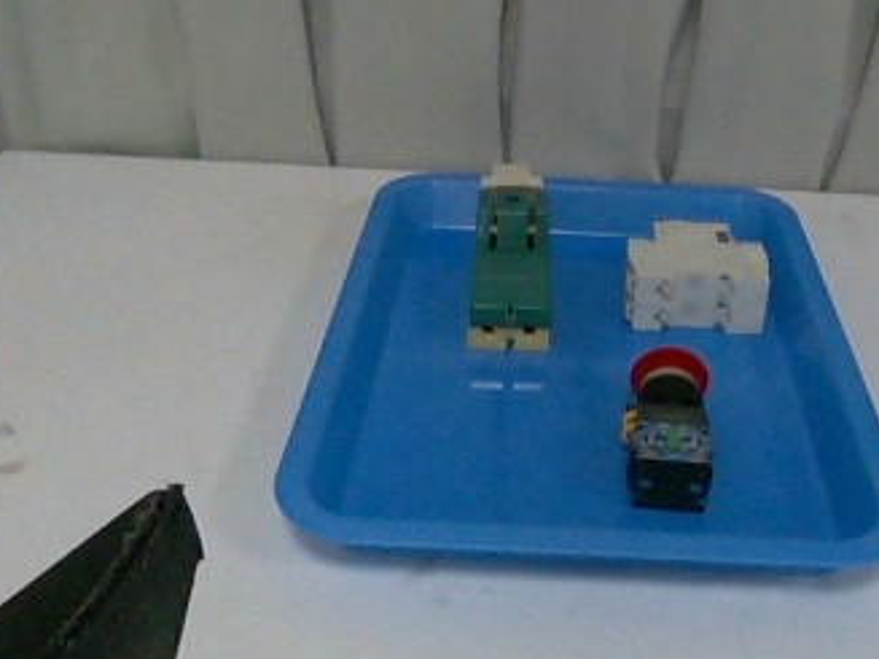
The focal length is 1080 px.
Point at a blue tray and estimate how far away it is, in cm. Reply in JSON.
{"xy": [431, 445], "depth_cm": 50.3}
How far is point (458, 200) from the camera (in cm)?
67.1
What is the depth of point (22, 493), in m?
0.47
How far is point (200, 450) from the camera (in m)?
0.50
